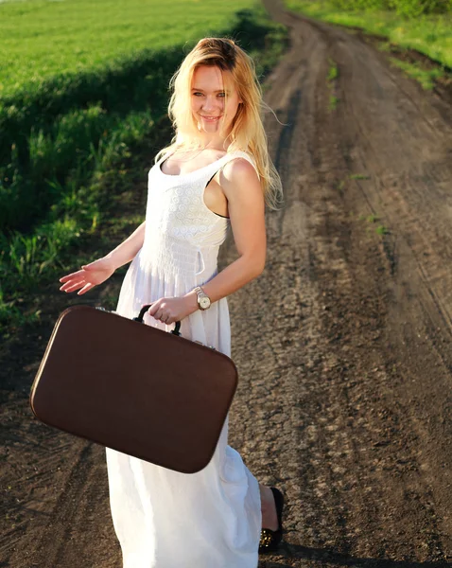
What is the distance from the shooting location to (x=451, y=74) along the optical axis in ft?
50.3

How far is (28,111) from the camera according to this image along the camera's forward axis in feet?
29.2

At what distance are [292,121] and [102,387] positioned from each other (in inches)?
400

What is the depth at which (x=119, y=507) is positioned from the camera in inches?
108

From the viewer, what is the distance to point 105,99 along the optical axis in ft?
38.2

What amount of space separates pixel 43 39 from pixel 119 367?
1600 centimetres

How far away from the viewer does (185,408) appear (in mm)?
2354

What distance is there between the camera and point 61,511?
339 cm

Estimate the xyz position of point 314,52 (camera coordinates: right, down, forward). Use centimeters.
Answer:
(238, -623, 2038)

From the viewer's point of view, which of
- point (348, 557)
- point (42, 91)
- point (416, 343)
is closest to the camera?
point (348, 557)

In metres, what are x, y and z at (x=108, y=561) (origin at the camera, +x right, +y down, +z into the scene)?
(-0.48, 1.13, 3.07)

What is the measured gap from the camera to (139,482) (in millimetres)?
2639

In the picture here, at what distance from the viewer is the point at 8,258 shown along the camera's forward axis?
6.42 meters

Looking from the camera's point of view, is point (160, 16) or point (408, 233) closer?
point (408, 233)

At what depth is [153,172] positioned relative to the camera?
8.87ft

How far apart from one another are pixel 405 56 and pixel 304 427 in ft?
54.3

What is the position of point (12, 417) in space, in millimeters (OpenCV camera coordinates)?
(-1182, 742, 4191)

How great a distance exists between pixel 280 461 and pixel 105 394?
1574 millimetres

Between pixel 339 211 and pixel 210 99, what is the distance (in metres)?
5.32

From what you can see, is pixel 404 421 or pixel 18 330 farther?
pixel 18 330

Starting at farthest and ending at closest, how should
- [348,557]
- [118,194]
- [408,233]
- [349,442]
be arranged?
[118,194] → [408,233] → [349,442] → [348,557]

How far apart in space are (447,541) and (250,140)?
1.83 meters

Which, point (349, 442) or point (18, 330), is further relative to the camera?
point (18, 330)
